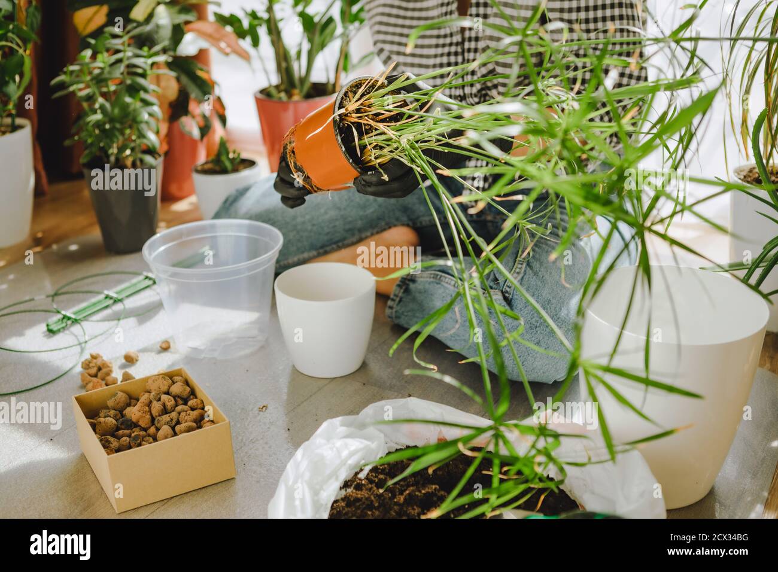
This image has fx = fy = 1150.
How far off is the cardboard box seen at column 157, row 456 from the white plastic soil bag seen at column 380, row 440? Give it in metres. roughly 0.241m
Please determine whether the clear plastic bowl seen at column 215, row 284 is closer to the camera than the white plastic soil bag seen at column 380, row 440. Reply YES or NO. NO
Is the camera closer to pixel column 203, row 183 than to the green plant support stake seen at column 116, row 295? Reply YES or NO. NO
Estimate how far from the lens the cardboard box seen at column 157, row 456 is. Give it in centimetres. roughly 123.4cm
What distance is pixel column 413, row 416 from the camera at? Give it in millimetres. roughly 1246mm
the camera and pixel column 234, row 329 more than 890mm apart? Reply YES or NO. YES
